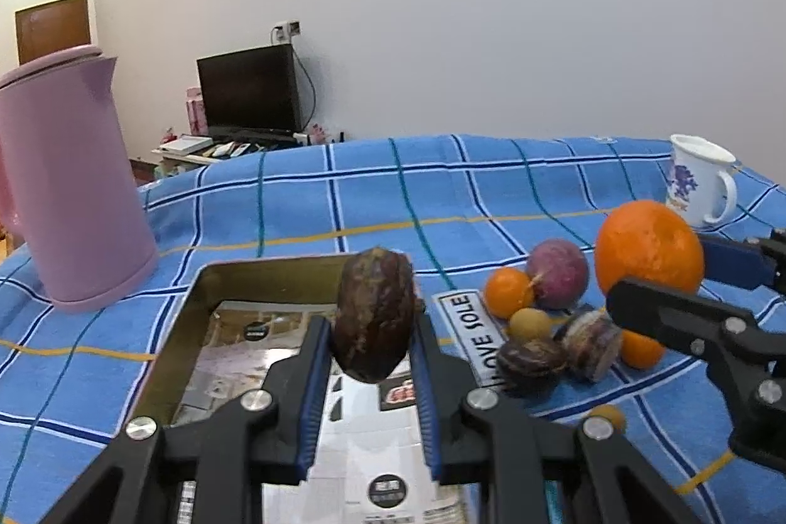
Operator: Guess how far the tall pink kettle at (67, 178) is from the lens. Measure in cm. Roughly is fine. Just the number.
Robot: 25
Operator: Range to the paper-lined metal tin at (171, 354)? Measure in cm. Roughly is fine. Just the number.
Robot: 19
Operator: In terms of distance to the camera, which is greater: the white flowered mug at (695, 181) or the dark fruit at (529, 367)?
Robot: white flowered mug
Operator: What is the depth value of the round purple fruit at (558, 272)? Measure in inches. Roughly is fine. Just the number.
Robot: 10
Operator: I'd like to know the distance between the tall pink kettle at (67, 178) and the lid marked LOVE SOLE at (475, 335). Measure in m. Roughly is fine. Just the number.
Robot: 0.34
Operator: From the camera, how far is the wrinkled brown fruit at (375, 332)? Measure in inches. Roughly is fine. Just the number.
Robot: 4
